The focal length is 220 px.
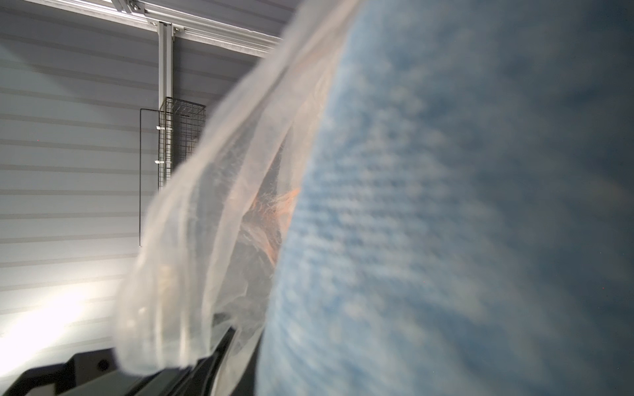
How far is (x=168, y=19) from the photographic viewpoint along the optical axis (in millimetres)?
589

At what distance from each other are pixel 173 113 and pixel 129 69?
0.140 metres

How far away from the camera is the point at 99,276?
0.598 meters

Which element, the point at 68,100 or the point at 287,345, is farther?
the point at 68,100

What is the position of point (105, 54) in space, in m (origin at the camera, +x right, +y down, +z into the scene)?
(-0.516, -0.334, 0.565)

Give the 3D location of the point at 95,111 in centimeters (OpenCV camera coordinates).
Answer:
(-54.2, -19.8, 56.8)

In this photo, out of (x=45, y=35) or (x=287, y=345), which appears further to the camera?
(x=45, y=35)

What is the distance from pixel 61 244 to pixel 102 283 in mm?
133

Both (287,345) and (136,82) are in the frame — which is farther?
(136,82)

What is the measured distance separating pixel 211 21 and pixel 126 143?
38.9 cm

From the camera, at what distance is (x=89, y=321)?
0.598 m

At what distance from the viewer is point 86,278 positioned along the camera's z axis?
58.8 centimetres

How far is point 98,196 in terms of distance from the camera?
58.4 cm

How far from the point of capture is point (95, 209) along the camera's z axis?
0.584 meters

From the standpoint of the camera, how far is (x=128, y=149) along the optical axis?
59.9 cm

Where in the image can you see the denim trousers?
(446, 205)

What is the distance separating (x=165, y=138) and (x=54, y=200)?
295mm

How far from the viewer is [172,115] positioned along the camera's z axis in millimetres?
622
